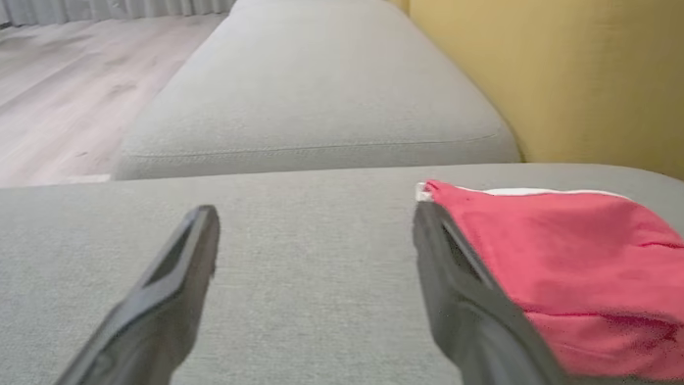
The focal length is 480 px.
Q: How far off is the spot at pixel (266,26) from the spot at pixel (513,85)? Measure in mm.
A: ~630 mm
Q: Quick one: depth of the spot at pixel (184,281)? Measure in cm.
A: Depth: 8.4 cm.
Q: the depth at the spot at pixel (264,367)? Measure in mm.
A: Around 253 mm.
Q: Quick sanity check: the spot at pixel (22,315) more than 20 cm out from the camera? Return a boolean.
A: True
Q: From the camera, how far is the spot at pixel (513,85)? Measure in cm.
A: I'd say 70.8 cm.
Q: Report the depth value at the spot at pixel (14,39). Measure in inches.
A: 121.6 in from the camera.
